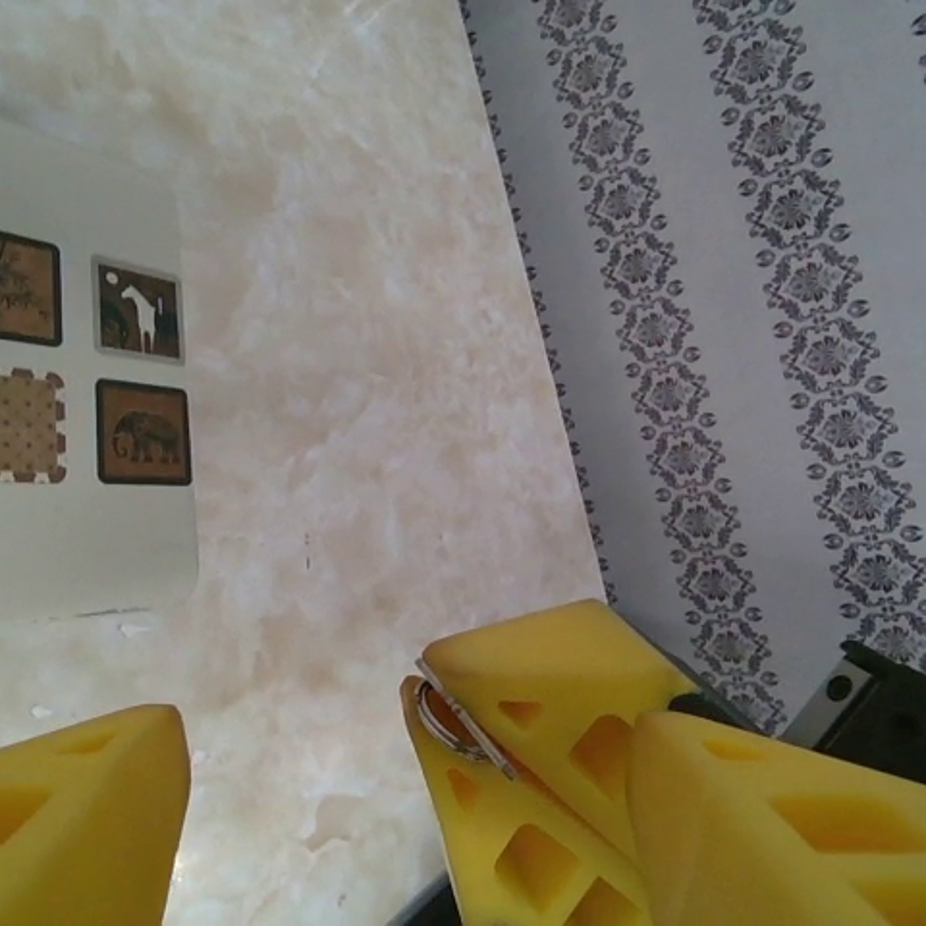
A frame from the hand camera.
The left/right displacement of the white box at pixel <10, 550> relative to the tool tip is 13.0 cm left.
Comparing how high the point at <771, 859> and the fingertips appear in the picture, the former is lower.
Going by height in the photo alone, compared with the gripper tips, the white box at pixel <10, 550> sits higher.
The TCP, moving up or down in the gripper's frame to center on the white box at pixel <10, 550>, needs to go 6.0 cm down.
